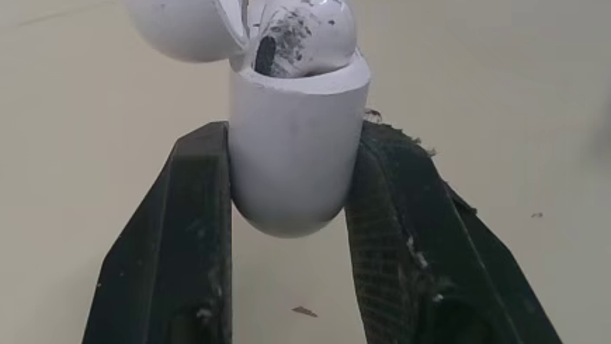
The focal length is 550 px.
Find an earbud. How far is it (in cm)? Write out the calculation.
Pixel: (308, 27)
Edges: (259, 29), (356, 29)
Size in the image = 356 - 259 = 97 px
True size ≈ 1.3 cm
Distance = focal length · true size / size in the image = 550 · 1.3 / 97 = 7.4 cm
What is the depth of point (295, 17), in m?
0.074
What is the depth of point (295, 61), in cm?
7.4
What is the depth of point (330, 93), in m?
0.072
